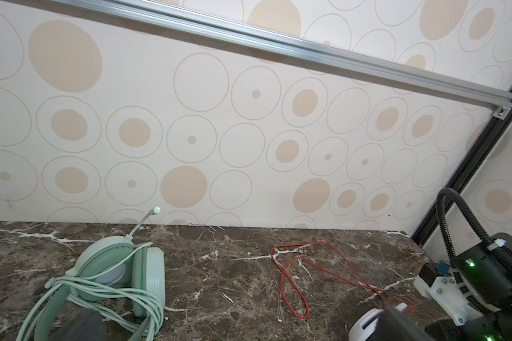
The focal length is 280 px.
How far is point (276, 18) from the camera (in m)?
0.494
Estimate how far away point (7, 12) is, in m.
0.408
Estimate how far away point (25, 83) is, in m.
0.458
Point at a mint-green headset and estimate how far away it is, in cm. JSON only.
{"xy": [98, 278], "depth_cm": 42.5}
